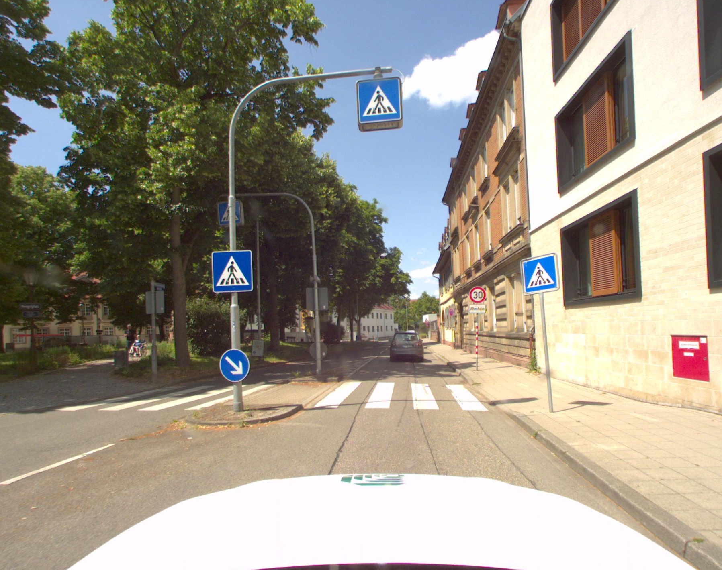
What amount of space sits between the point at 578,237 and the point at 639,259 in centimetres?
343

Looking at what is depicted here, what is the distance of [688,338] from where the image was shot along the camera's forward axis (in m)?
6.28

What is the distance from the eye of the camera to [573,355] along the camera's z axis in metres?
9.91

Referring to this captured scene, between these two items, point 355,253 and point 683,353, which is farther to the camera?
point 355,253

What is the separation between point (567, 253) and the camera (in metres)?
10.5

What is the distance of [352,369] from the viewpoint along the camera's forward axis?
1575 centimetres

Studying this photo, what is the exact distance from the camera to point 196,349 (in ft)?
68.8

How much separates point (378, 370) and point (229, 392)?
6.63 m

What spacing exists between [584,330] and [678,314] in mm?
2961

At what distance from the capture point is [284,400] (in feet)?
28.8

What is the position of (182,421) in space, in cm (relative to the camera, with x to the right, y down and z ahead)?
(-320, 242, 682)

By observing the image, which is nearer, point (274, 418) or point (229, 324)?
point (274, 418)

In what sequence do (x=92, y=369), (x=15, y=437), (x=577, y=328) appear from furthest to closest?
(x=92, y=369)
(x=577, y=328)
(x=15, y=437)

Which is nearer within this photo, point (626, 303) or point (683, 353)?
point (683, 353)

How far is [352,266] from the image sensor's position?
112 ft

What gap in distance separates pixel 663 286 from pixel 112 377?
15.7 m

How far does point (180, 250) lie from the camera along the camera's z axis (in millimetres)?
14893

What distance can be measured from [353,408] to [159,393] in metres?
6.34

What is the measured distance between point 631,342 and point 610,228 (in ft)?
8.50

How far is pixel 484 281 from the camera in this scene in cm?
1993

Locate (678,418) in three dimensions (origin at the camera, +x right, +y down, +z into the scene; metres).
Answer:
(4.76, 1.97, 5.59)

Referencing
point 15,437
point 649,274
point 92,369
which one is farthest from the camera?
point 92,369

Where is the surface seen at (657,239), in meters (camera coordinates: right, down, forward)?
(5.31, -0.79, 7.01)
